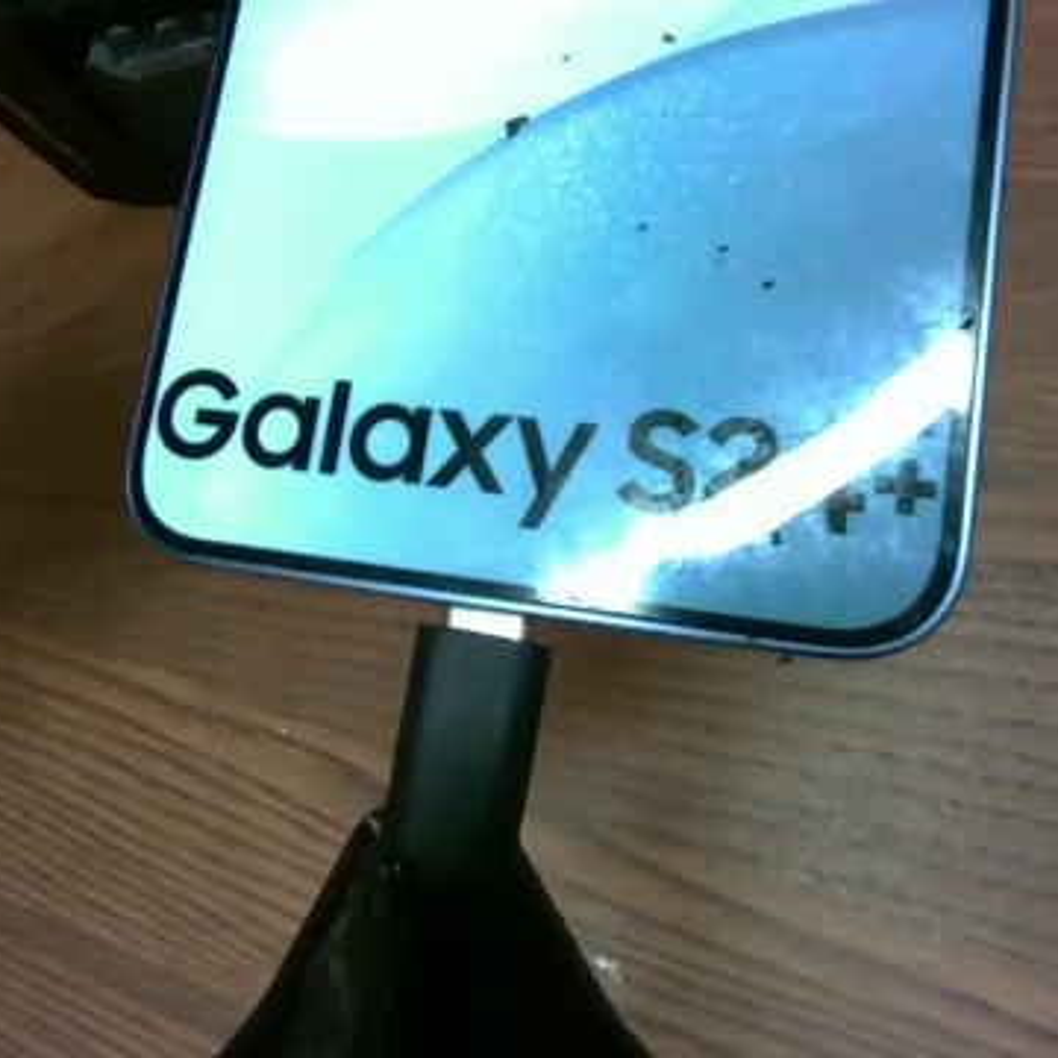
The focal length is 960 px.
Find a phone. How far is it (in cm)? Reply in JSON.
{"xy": [565, 380], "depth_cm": 8.2}
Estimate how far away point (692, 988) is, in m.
0.223
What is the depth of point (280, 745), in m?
0.269
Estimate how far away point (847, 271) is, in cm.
7.9
